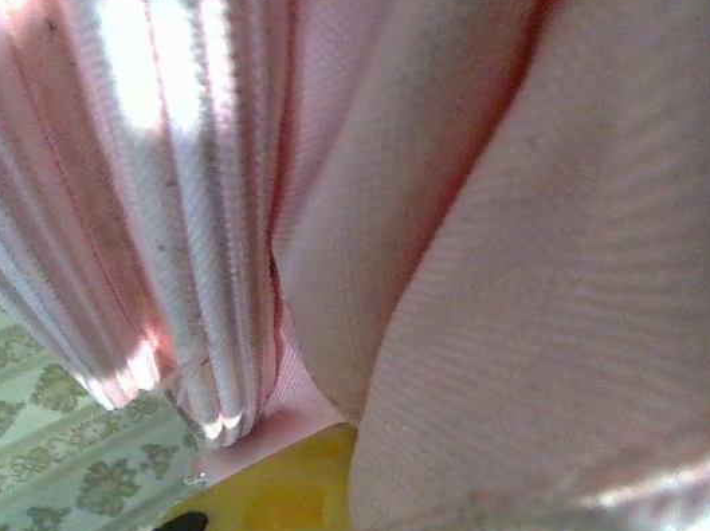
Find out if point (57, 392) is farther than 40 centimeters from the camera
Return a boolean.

True

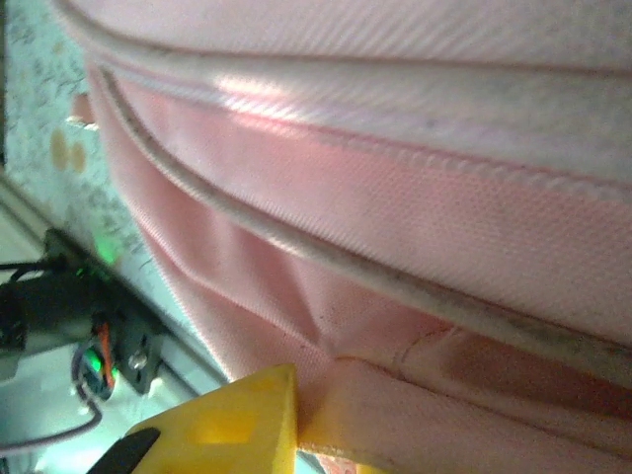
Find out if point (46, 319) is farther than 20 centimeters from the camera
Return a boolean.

True

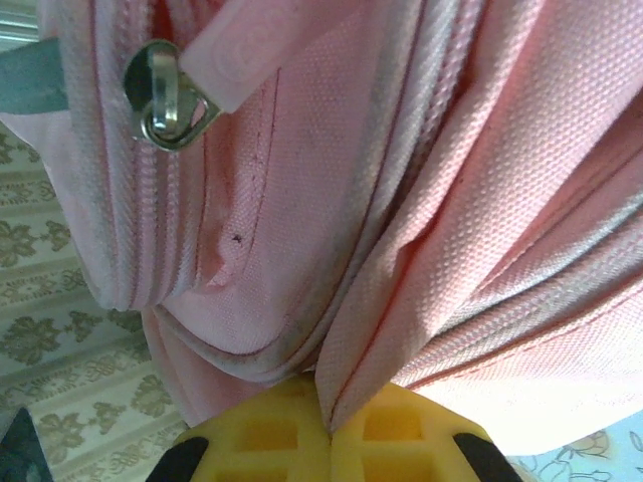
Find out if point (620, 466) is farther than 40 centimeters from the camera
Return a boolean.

False

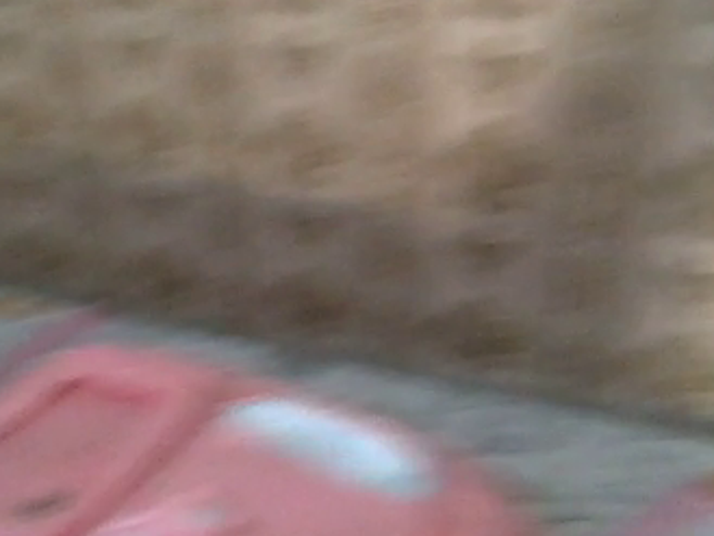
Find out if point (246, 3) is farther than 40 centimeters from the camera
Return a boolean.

True

